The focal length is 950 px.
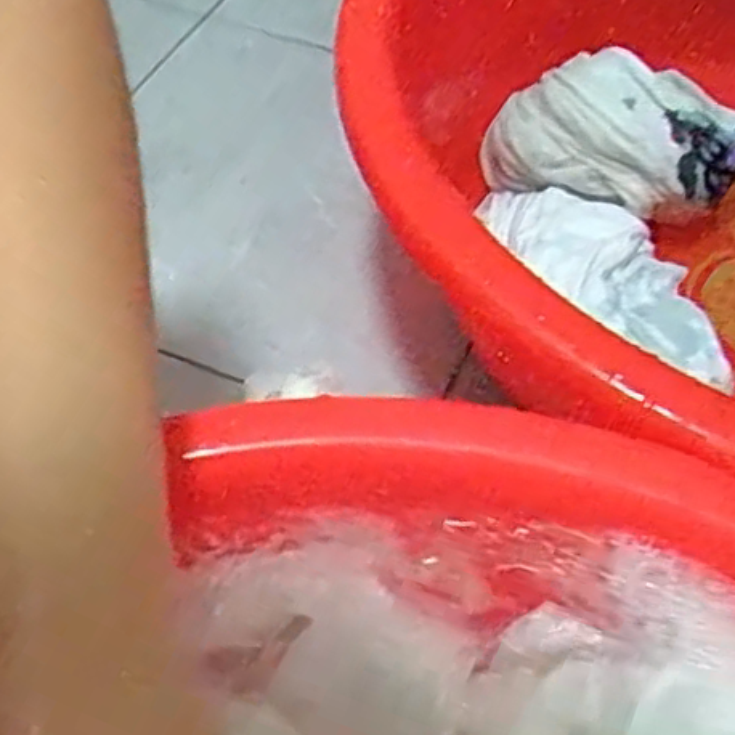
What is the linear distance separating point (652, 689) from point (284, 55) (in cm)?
56.1

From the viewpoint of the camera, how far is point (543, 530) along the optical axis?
0.31 metres

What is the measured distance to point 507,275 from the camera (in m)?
0.36

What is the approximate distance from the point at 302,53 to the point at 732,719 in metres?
0.57

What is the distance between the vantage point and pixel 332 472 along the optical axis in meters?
0.32

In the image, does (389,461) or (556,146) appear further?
(556,146)

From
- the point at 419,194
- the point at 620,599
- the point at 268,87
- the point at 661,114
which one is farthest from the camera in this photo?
the point at 268,87

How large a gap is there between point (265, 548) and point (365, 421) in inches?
2.10

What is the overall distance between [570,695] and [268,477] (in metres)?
0.12

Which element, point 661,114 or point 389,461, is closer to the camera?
point 389,461

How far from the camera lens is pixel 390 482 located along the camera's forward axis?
1.043 feet

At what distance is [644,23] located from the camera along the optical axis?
1.718 feet

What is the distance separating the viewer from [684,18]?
20.35 inches

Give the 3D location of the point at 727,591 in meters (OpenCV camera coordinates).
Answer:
(0.113, 0.070, 0.297)

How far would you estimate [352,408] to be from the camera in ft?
1.05

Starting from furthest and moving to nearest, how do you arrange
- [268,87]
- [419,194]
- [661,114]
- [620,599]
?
[268,87] → [661,114] → [419,194] → [620,599]

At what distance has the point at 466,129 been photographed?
2.272 feet

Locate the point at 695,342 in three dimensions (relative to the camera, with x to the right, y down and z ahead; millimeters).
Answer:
(149, -11, 430)

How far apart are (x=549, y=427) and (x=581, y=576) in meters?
0.05

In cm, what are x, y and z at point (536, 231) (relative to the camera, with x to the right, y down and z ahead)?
(8.8, -7.1, 49.4)

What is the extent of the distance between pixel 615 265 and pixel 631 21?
0.511ft

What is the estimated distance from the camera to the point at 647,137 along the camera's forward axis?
0.51m

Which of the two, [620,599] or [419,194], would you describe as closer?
[620,599]
